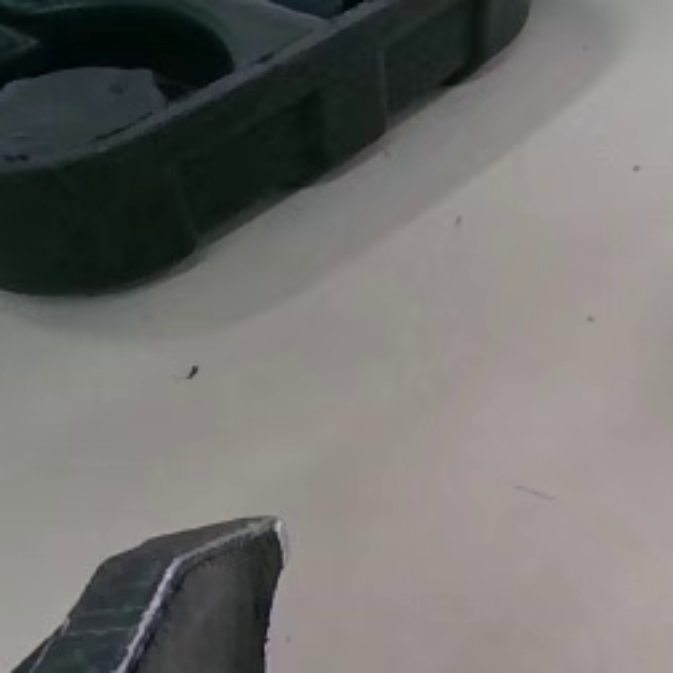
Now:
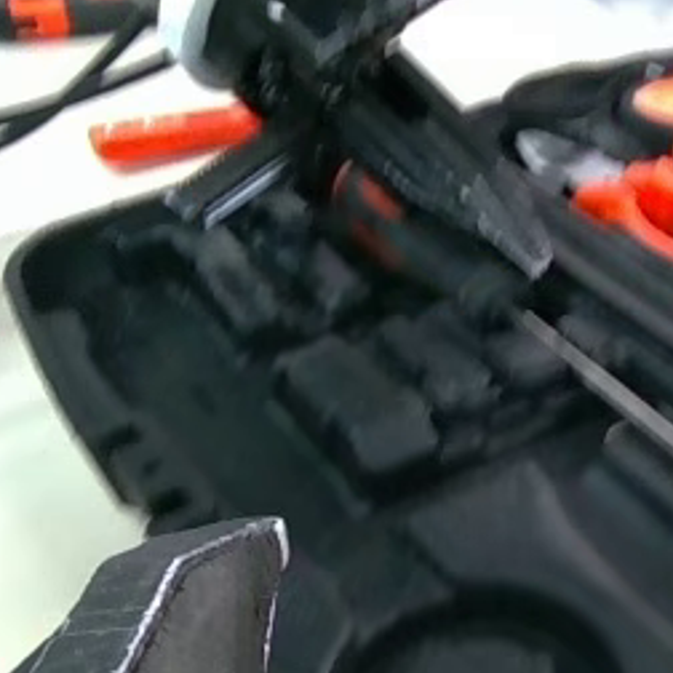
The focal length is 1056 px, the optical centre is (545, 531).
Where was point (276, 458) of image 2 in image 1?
out of view
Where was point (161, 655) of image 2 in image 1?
on the gripper
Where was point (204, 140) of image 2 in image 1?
out of view
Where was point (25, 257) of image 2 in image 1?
out of view
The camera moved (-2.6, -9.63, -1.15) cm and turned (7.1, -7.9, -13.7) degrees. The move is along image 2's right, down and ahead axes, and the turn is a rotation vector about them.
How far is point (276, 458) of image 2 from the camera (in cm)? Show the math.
Same point in image 1: out of view, so can't triangulate
Estimated depth ~ 26.5 cm
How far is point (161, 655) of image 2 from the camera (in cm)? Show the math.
Same point in image 1: it moves with the camera, so can't triangulate
Estimated depth ~ 7.0 cm
